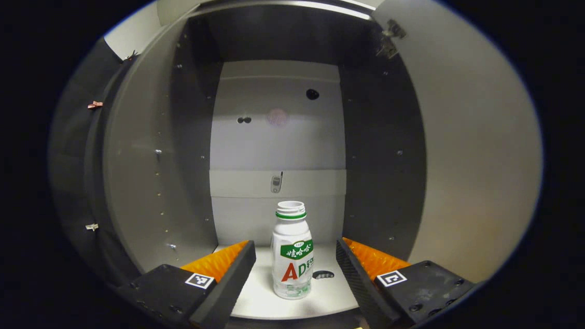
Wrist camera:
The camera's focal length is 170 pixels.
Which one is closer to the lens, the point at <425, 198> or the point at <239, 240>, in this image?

That would be the point at <425, 198>.

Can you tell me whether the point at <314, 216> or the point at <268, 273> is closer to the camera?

I'd say the point at <268, 273>.

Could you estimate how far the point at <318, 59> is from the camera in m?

Close to 0.410 m.

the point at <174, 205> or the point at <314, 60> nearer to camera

Should be the point at <174, 205>.

